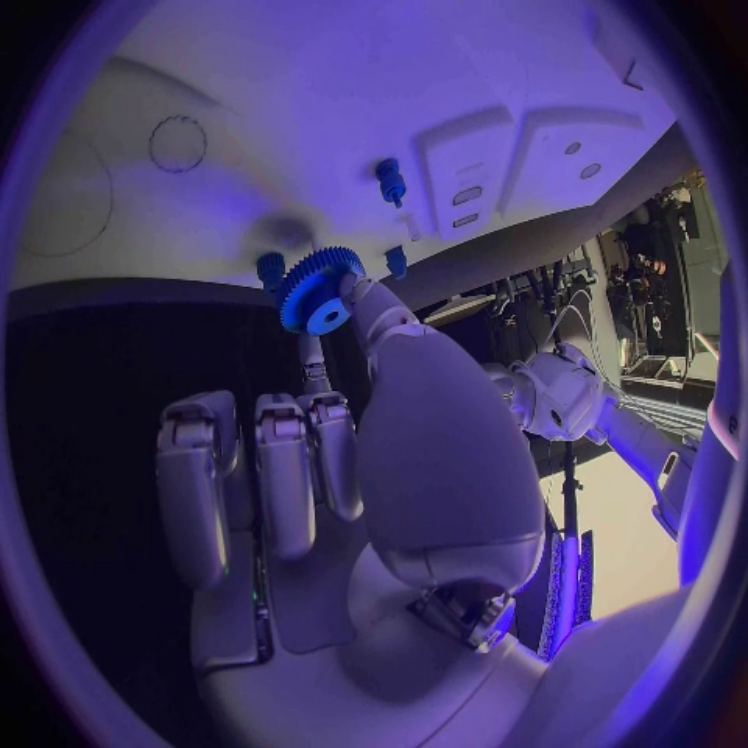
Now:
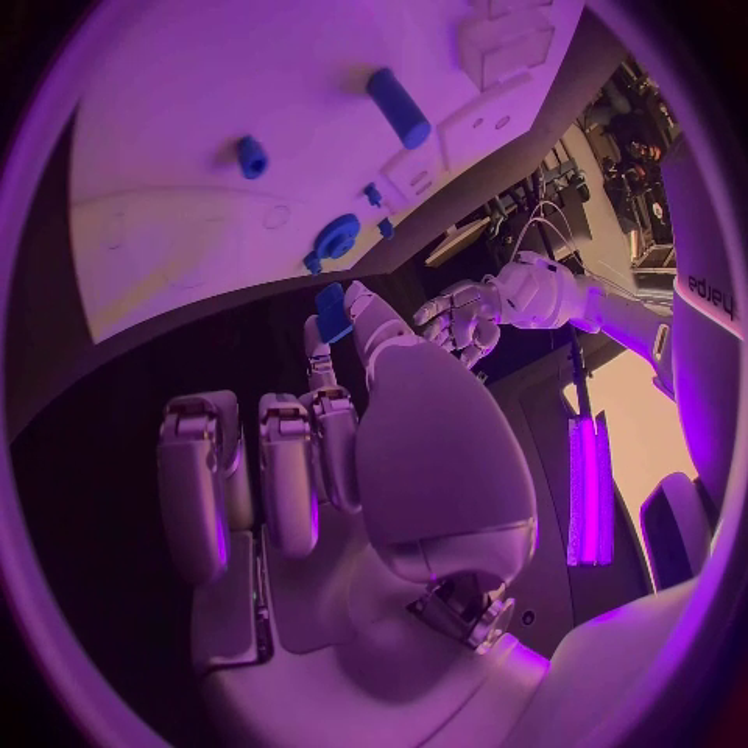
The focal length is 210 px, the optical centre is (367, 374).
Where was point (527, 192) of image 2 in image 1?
[544, 279]
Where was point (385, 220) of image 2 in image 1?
[398, 249]
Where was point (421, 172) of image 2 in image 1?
[474, 186]
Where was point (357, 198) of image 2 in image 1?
[363, 180]
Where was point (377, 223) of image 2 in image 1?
[387, 250]
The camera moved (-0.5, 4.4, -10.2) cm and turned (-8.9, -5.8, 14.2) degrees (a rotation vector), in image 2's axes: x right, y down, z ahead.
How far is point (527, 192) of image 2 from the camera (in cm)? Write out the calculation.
Same point in image 1: (544, 279)
Lens distortion: too large to triangulate
Depth by eye ≈ 53.6 cm
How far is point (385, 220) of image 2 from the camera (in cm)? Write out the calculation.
Same point in image 1: (398, 249)
Lens distortion: too large to triangulate
Depth by eye ≈ 27.9 cm
